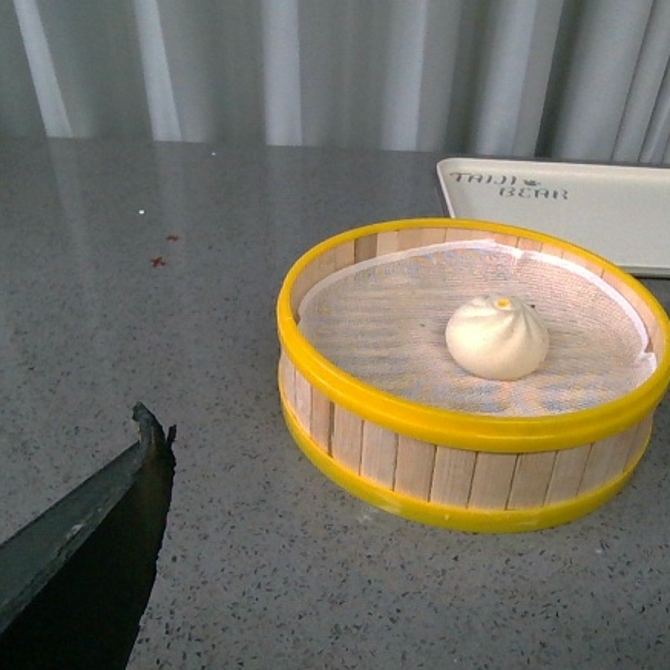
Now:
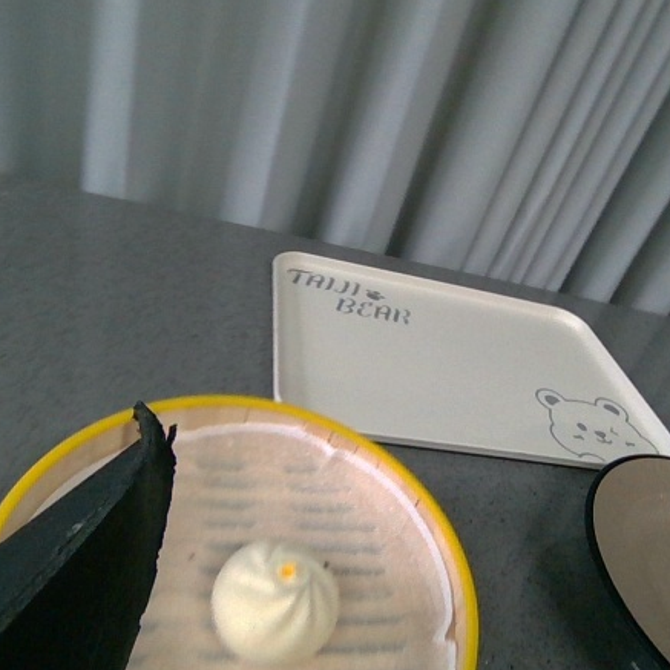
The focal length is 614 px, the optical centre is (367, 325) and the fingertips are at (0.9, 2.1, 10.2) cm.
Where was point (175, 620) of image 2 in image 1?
[421, 356]
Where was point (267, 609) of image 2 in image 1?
[492, 326]
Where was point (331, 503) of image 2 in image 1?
[527, 292]
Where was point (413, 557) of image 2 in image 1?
[605, 317]
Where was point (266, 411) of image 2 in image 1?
[460, 229]
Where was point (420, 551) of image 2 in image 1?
[611, 310]
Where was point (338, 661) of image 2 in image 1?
[554, 378]
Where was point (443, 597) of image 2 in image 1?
[638, 332]
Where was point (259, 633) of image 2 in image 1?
[488, 343]
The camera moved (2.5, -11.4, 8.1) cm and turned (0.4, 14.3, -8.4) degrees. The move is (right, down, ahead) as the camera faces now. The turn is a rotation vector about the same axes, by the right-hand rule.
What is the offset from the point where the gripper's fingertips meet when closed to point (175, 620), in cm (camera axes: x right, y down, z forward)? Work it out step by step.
In image 1: (421, 356)
Lens distortion: small
Without the rotation = (421, 356) rotated by (-0.4, -14.3, 8.4) degrees = (262, 357)
Shift in y = 357 - 620 = -263 px
Pixels from centre = 357 - 325 = 32 px
Depth = (focal length * move down - pixels from centre * move ahead) / shift = (614 * (-11.4) - 32 * 8.1) / (-263) = (-6999.6 - 259.2) / (-263) = -7258.8 / (-263) = 27.6 cm
Right of the camera ~ -8.7 cm
Down from the camera ~ 13.4 cm
Offset = (right, down, depth) - fingertips = (-8.7, 13.4, 27.6) - (0.9, 2.1, 10.2) = (-9.6, 11.3, 17.4) cm
Between the fingers? no
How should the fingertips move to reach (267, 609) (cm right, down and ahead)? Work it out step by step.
In image 1: (492, 326)
Lens distortion: small
Without the rotation = (492, 326) rotated by (-0.4, -14.3, 8.4) degrees = (336, 337)
Shift in y = 337 - 609 = -272 px
Pixels from centre = 337 - 325 = 12 px
Depth = (focal length * move down - pixels from centre * move ahead) / shift = (614 * (-11.4) - 12 * 8.1) / (-272) = (-6999.6 - 97.2) / (-272) = -7096.8 / (-272) = 26.1 cm
Right of the camera = (x - centre x) * depth / focal length = (267 - 367) * 26.1 / 614 = -4.3 cm
Down from the camera = (y - centre y) * depth / focal length = (609 - 325) * 26.1 / 614 = 12.1 cm
Offset = (right, down, depth) - fingertips = (-4.3, 12.1, 26.1) - (0.9, 2.1, 10.2) = (-5.2, 10.0, 15.9) cm
Between the fingers? no
